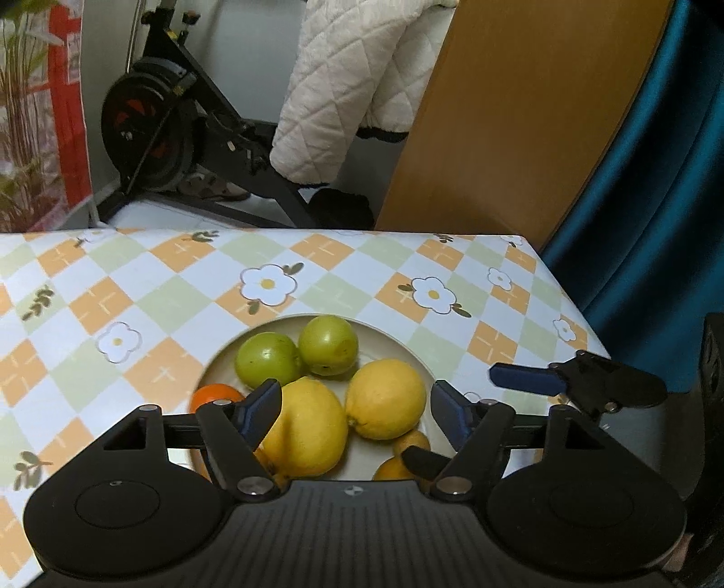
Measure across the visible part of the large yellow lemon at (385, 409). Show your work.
Real size: about 5.5 cm
Edge pixels: (385, 358), (385, 439)
Size in pixels = 439 - 358 = 81 px
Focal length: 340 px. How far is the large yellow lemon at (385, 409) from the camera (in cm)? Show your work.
Distance = focal length * real size / size in pixels = 340 * 5.5 / 81 = 23.1 cm
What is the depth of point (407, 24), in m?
0.453
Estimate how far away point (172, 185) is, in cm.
101.1
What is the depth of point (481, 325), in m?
0.363
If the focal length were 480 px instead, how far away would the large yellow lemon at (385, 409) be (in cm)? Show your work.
Distance = focal length * real size / size in pixels = 480 * 5.5 / 81 = 32.6 cm
